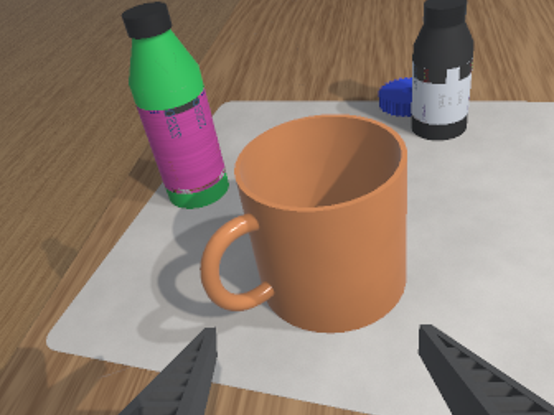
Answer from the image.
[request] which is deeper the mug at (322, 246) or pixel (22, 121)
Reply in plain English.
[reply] Farther: pixel (22, 121)
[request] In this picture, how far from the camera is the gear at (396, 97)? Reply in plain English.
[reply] Somewhere near 479 mm.
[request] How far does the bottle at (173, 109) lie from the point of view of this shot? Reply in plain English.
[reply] Roughly 365 mm from the viewpoint.
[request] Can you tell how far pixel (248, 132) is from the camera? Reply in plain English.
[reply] I'd say 498 mm.
